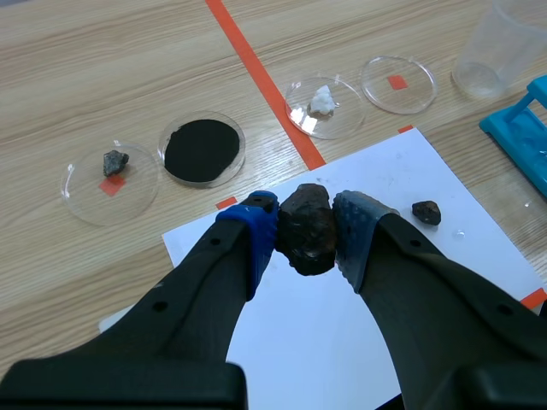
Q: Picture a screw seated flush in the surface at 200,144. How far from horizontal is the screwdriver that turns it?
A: 88 deg.
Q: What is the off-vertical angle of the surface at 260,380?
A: 88 deg.
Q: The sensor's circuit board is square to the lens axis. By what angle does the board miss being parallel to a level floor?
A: 26 deg.
